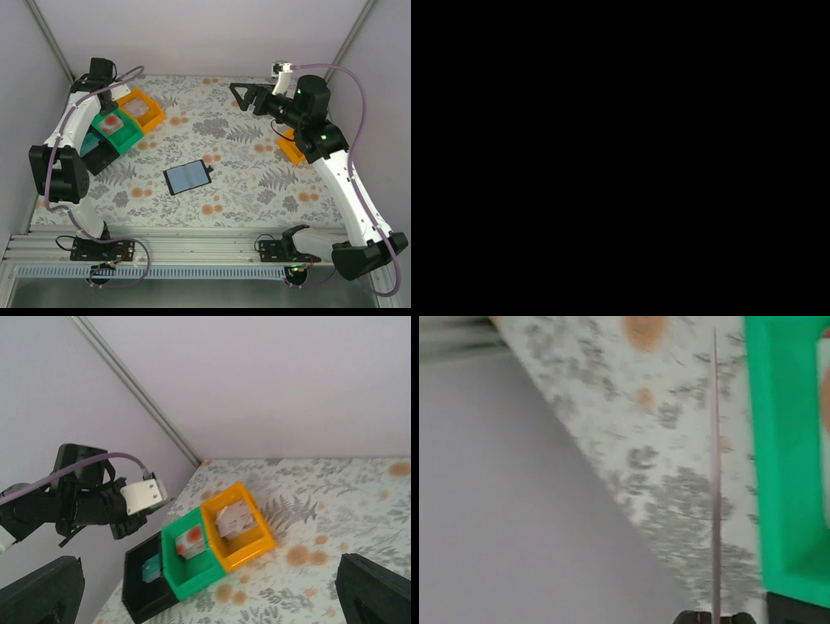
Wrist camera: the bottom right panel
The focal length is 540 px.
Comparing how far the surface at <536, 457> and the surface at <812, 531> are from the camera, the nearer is the surface at <812, 531>.
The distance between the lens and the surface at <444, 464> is 41.2 cm.
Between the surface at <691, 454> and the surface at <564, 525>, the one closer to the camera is the surface at <691, 454>.
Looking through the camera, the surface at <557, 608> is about 38.6 cm away.
